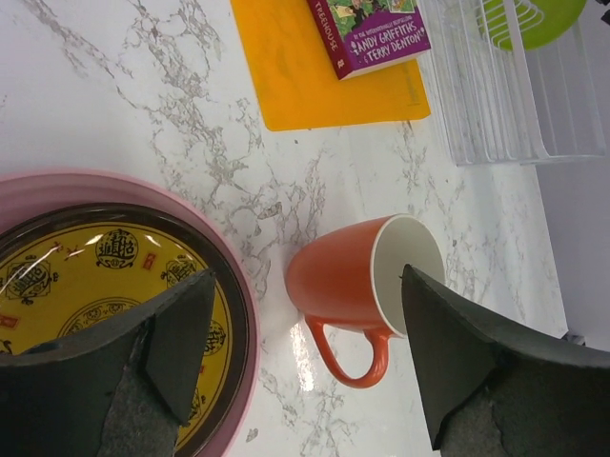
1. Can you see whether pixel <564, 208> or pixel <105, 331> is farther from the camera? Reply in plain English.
Of pixel <564, 208> and pixel <105, 331>, the one sitting further away is pixel <564, 208>.
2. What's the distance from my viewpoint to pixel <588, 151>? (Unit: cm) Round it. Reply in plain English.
By my estimate, pixel <588, 151> is 70 cm from the camera.
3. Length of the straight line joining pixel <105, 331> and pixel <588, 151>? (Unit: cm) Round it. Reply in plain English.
The actual distance between pixel <105, 331> and pixel <588, 151> is close to 86 cm.
